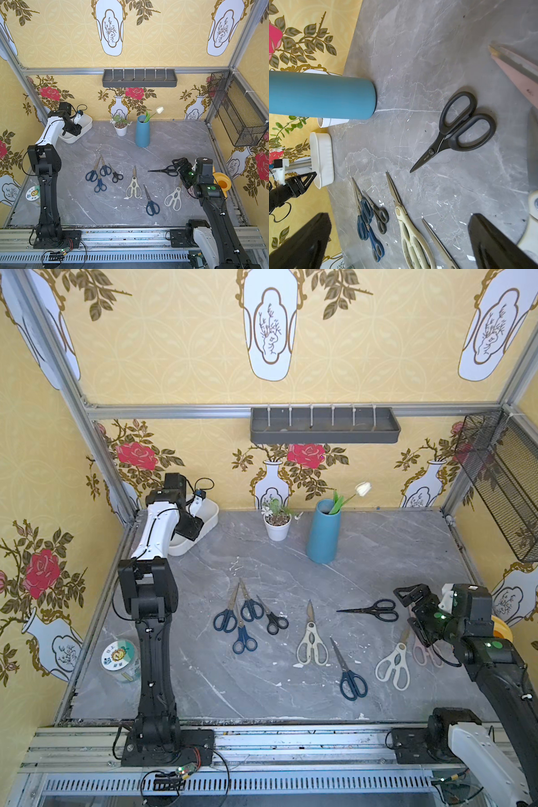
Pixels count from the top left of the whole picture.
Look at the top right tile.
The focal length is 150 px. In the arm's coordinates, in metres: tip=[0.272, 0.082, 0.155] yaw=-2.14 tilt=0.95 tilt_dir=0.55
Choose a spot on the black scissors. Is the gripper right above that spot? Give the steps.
Black scissors: at (455, 128)
Where the gripper would land: (491, 170)
Gap right in the image ~ -0.046 m
Gap up in the image ~ 0.048 m
Image right, in the arm's axes = (cos(yaw), sin(yaw)) = (cos(-2.14), sin(-2.14)) = (-0.539, -0.842)
Image up, in the arm's axes = (-sin(yaw), cos(yaw)) = (0.842, -0.539)
Move = gap right * image right + gap up * image up = -0.046 * (-0.539, -0.842) + 0.048 * (0.842, -0.539) = (0.065, 0.013) m
Target = tip + move = (0.272, 0.082) + (0.065, 0.013) = (0.337, 0.095) m
Distance to move = sqrt(0.065**2 + 0.013**2) = 0.066 m
Lined up (within 0.02 m)? 0.066 >= 0.02, so no
